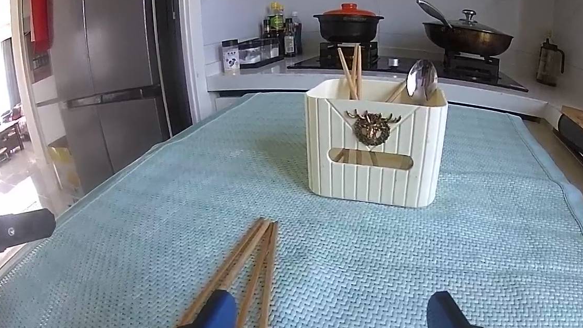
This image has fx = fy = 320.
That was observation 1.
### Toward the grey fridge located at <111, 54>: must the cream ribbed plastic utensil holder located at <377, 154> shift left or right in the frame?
left

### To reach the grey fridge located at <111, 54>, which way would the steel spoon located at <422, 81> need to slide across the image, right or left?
left

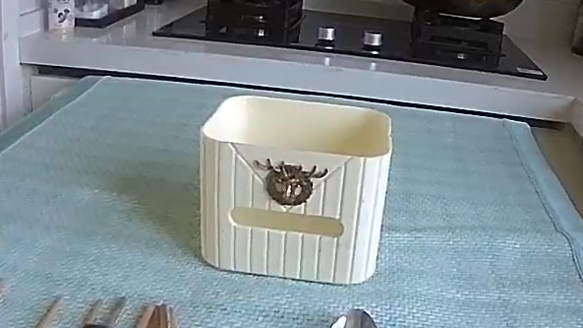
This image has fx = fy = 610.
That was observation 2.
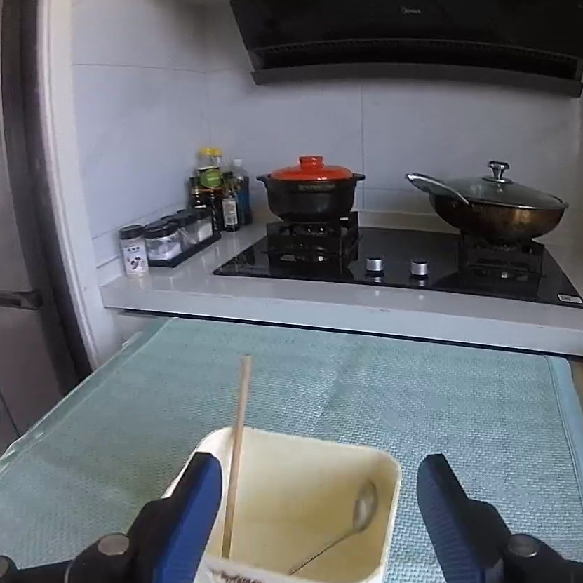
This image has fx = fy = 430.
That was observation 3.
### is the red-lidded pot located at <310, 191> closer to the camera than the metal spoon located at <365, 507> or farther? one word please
farther

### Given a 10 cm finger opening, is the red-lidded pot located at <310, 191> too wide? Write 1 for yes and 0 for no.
1

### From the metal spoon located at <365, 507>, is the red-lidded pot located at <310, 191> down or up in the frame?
up

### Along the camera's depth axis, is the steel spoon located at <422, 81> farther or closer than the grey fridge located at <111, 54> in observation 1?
closer

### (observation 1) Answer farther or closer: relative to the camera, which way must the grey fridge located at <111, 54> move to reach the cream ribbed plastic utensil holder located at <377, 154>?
closer

